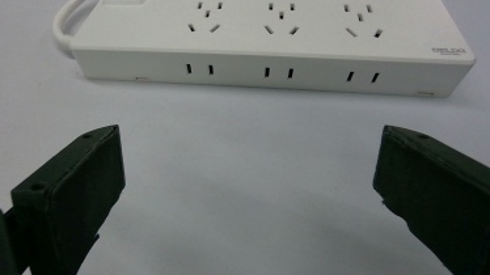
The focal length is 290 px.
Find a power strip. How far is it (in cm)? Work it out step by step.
Position in the image: (341, 33)
Opposite edges: (88, 18), (461, 37)
Apparent span = √((461 - 88)² + (37 - 18)²) = 373 px
Actual span ≈ 21.0 cm
Distance = focal length × actual span / apparent span = 290 × 21.0 / 373 = 16.3 cm
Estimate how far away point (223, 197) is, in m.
0.127
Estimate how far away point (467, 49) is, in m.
0.141
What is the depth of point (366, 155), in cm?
13.5
